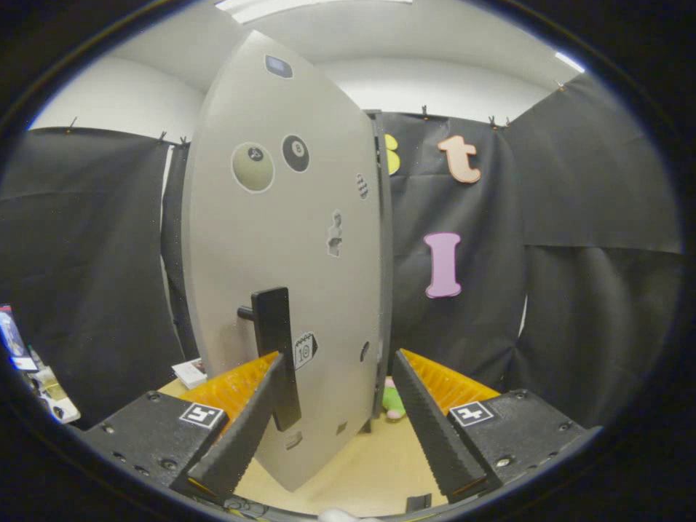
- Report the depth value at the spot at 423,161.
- approx. 36.3 inches
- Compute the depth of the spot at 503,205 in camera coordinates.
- approx. 33.9 inches
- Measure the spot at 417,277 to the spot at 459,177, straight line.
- approx. 21.4 inches
